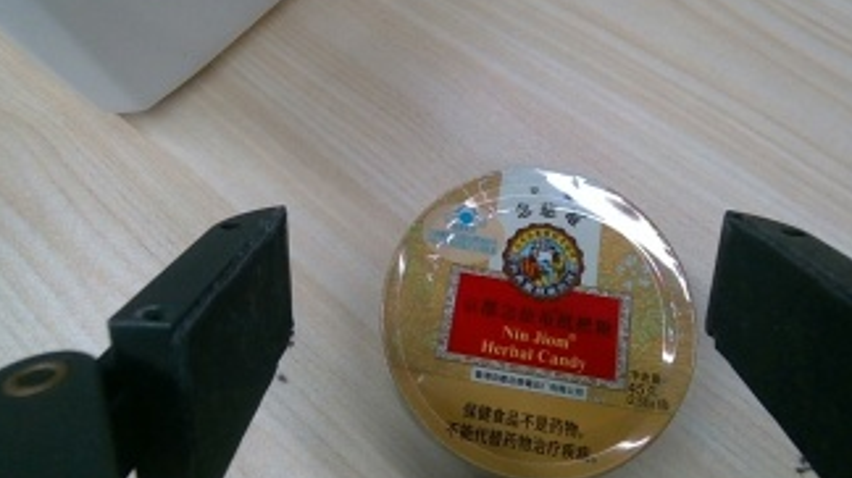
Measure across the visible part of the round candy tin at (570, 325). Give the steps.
Actual span ~ 6.7 cm
Edge pixels: (385, 325), (692, 325)
Apparent span = 692 - 385 = 307 px
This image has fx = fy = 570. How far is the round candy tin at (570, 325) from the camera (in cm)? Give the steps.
Distance from the camera = focal length * actual span / apparent span = 570 * 6.7 / 307 = 12.4 cm
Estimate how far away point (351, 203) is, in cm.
16.2
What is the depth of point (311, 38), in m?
0.182
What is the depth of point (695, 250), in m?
0.157
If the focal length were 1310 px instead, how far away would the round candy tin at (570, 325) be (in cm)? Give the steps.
Distance from the camera = focal length * actual span / apparent span = 1310 * 6.7 / 307 = 28.6 cm
